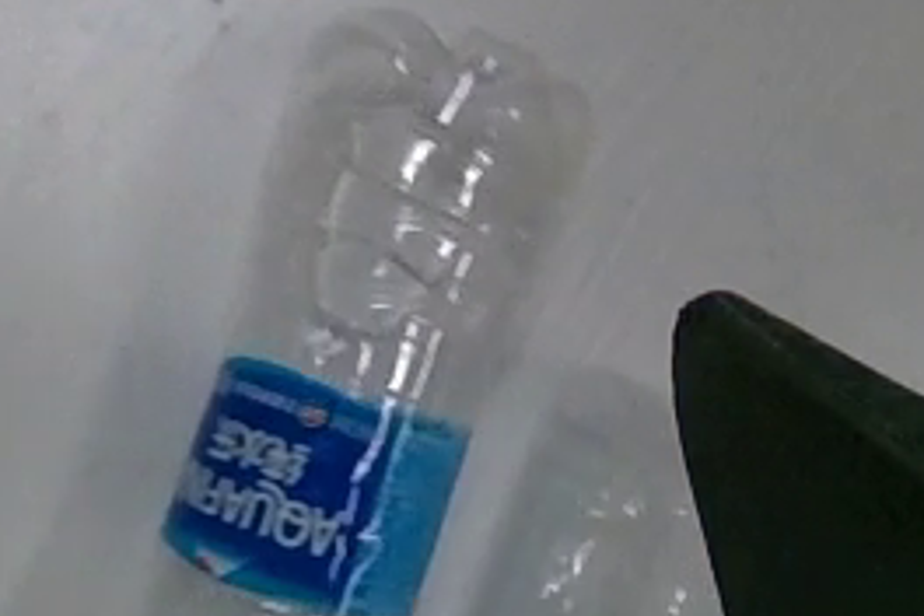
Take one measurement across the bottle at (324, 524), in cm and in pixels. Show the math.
Real size: about 5.1 cm
Edge pixels: (184, 476), (428, 561)
Size in the image = sqrt((428 - 184)^2 + (561 - 476)^2) = 258 px
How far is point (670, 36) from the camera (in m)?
0.344
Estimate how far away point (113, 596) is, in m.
0.312
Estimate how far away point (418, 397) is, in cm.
32.4
